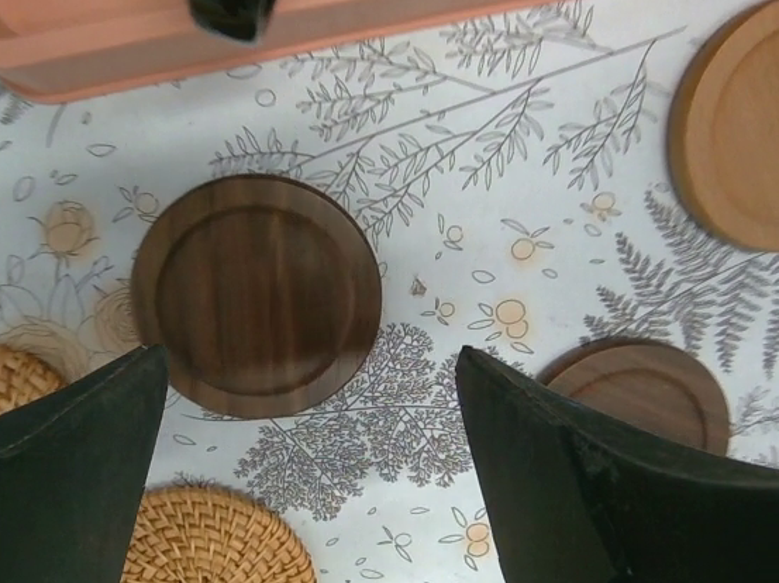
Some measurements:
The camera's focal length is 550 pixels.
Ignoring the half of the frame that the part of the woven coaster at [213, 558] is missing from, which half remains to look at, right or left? left
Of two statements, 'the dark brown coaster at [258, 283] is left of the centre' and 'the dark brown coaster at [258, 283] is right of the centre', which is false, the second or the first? the second
